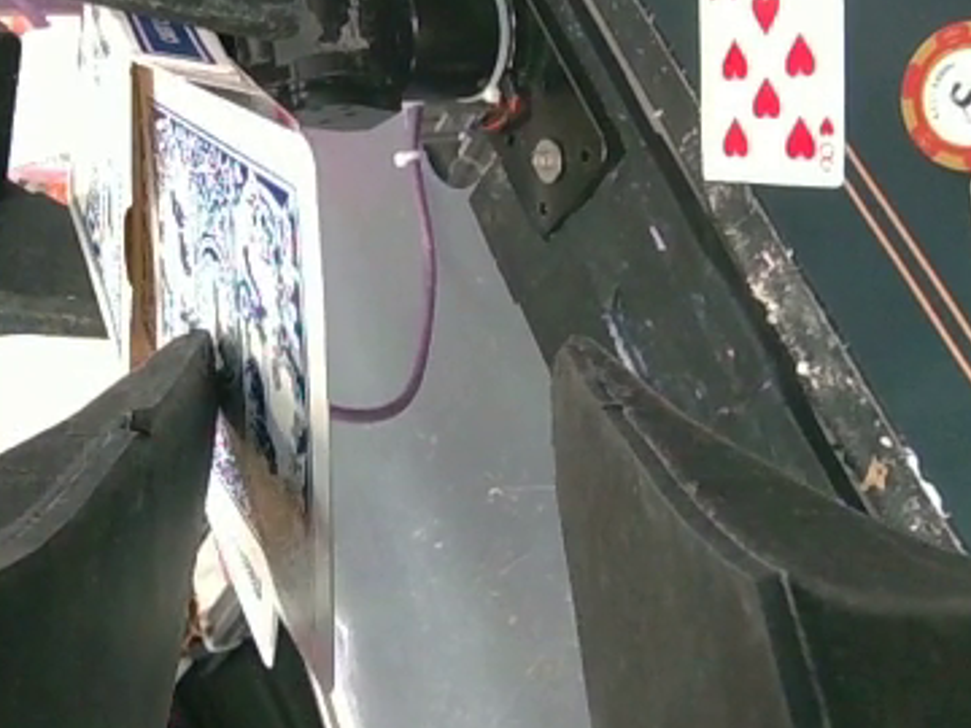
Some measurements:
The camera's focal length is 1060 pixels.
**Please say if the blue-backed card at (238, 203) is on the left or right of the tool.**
left

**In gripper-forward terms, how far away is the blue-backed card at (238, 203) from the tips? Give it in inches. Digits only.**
0.4

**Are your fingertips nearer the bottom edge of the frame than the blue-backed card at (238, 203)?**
yes

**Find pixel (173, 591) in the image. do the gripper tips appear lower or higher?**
higher

